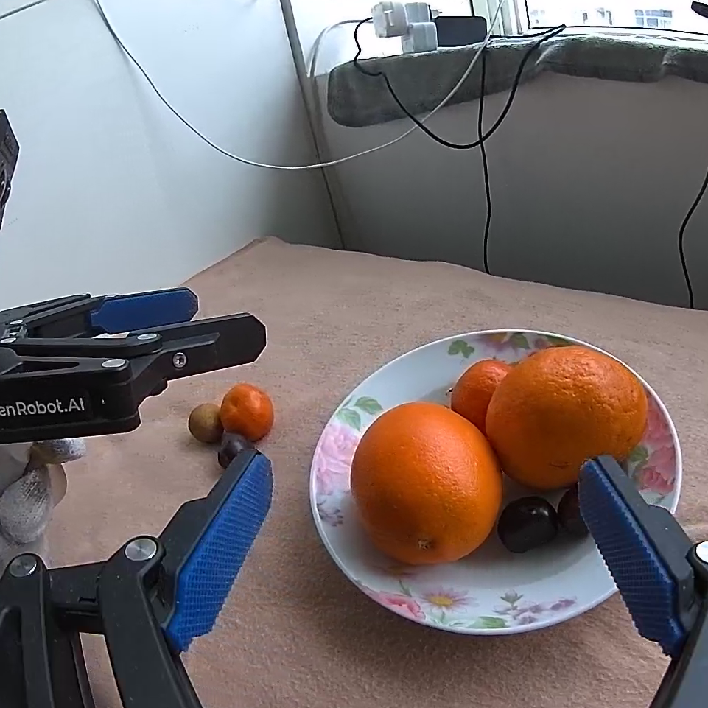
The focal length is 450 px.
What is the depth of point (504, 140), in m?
0.445
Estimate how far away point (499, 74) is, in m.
0.406
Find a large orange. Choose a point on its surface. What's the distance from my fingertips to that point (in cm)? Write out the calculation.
Where the fingertips would meet: pixel (425, 462), depth ≈ 12.9 cm
Large orange: pixel (425, 475), depth ≈ 16.1 cm
Ahead = object depth - fingertip depth = 16.1 - 12.9 = 3.2 cm
Right of the fingertips ≈ 0.0 cm
Down from the fingertips ≈ 1.4 cm
Distance = √(ahead² + right² + down²) = √(3.2² + 0.0² + 1.4²) = 3.5 cm
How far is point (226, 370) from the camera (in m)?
0.346
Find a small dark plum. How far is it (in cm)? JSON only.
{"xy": [527, 521], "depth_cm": 17.9}
